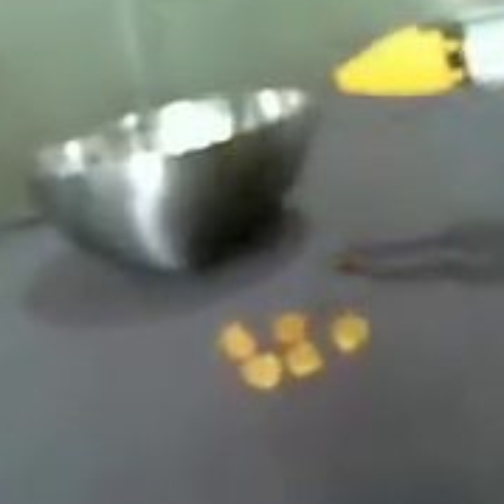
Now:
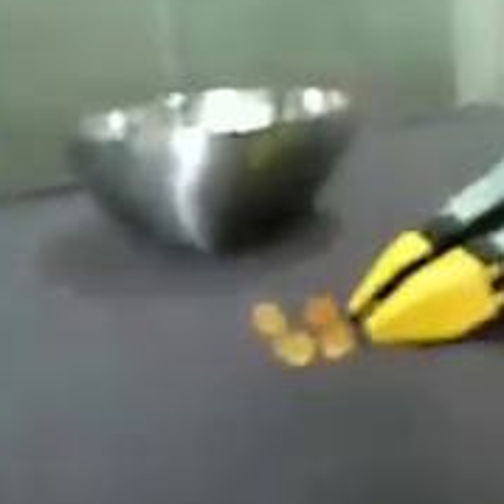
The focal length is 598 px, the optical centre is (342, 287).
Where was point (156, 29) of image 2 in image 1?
[120, 44]
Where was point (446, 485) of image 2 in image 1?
[427, 502]
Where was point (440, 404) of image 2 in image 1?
[421, 411]
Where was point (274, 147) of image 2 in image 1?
[236, 159]
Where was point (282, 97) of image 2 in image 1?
[241, 105]
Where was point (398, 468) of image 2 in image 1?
[378, 487]
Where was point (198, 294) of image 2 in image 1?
[177, 315]
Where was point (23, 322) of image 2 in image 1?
[8, 365]
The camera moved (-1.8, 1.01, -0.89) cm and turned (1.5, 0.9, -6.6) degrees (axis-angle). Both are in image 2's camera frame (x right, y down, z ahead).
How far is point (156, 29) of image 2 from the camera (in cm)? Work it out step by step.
In image 1: (120, 44)
Lens distortion: too large to triangulate
Estimated depth ≈ 72.4 cm
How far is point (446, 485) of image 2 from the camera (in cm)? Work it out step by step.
In image 1: (427, 502)
Lens distortion: too large to triangulate
Estimated depth ≈ 18.5 cm
